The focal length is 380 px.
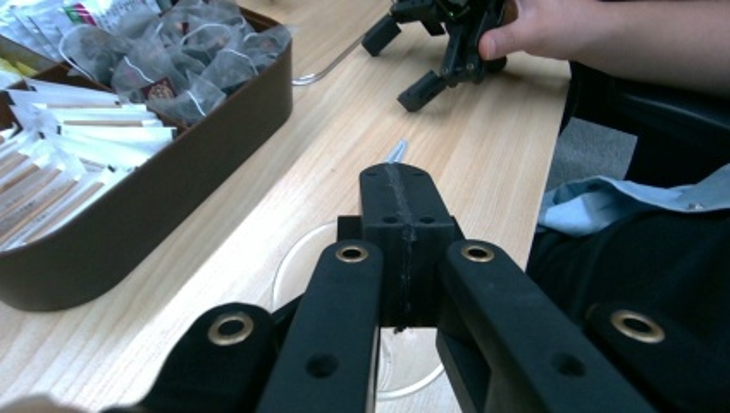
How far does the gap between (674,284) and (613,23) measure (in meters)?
0.224

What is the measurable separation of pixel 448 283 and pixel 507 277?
0.012 m

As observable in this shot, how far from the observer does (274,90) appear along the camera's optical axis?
0.920ft

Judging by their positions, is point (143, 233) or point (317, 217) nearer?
point (143, 233)

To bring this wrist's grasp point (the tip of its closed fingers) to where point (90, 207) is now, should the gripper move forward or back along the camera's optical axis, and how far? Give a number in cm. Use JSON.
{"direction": "forward", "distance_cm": 6.9}

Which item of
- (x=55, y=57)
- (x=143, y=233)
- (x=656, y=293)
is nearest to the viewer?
(x=143, y=233)

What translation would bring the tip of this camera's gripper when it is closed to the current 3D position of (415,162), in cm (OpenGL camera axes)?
(3.3, 3.9, -20.3)

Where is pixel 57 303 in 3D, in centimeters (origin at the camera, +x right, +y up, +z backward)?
(-16.8, -5.3, -20.2)

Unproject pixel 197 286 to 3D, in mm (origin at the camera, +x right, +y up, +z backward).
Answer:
(-103, -49, -227)

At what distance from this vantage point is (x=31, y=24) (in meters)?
0.266

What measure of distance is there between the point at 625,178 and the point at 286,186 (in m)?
0.411

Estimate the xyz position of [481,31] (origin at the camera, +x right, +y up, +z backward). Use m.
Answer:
(0.097, 0.147, -0.311)

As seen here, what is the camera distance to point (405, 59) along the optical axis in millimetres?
404

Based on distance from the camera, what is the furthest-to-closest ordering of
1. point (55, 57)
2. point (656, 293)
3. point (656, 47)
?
1. point (656, 47)
2. point (55, 57)
3. point (656, 293)

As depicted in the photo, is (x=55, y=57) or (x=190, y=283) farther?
(x=55, y=57)

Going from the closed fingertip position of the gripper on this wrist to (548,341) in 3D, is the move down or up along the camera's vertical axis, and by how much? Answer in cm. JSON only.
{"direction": "down", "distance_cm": 1.8}

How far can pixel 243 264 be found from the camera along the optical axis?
240 millimetres

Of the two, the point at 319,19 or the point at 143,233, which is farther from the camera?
the point at 319,19

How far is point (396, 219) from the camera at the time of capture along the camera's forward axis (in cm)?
9.2

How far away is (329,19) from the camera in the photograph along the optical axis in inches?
17.06

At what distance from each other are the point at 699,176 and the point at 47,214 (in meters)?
0.527

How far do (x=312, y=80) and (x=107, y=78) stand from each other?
171mm

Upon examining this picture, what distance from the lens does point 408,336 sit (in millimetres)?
225

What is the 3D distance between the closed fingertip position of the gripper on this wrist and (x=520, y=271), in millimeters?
45

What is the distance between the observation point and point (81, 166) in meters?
0.208

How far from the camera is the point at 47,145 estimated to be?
211mm

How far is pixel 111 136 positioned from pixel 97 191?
0.143 ft
